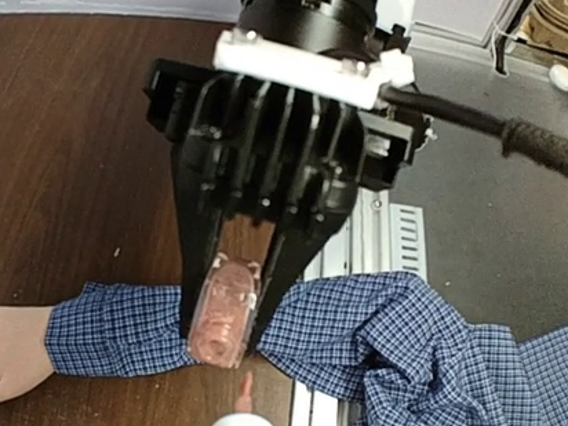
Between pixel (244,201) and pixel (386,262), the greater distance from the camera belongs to pixel (386,262).
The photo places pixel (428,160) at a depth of 0.539 m.
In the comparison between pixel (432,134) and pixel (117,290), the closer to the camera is pixel (117,290).
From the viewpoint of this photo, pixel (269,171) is 0.083 m away.
